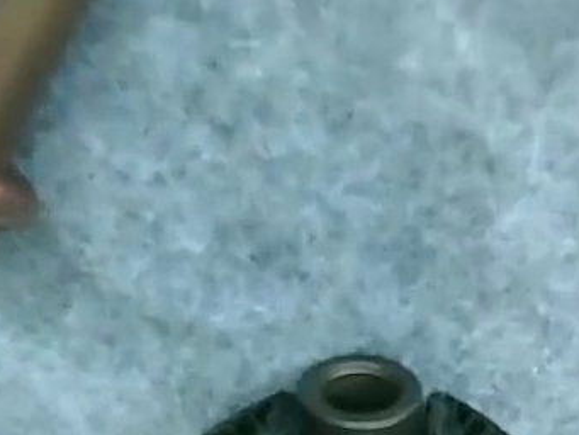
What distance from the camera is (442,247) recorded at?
4.17 inches

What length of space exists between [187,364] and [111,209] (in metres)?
0.026

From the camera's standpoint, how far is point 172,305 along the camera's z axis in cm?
11.4

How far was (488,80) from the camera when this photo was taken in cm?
9.6

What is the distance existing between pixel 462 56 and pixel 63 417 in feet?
0.268

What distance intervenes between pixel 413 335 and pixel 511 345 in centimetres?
1.5

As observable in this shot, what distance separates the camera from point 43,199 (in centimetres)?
10.9

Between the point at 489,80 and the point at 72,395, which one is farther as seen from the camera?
the point at 72,395

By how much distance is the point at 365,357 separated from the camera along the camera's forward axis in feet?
0.372

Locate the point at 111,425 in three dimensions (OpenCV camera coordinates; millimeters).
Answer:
(-28, 33, 123)

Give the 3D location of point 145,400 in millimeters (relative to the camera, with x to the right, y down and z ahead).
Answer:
(-22, 29, 121)

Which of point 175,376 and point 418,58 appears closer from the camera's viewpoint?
point 418,58

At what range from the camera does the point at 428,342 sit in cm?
11.2

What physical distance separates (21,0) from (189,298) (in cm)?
4.5

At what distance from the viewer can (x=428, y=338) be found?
0.367 ft

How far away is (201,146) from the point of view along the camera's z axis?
0.341 feet

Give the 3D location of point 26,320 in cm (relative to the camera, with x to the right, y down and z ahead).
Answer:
(-3.9, 1.5, 11.7)

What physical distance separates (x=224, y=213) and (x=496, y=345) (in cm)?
4.4

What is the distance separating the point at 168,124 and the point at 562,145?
0.052 metres

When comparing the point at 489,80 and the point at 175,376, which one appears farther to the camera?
the point at 175,376

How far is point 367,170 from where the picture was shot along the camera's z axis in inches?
4.04
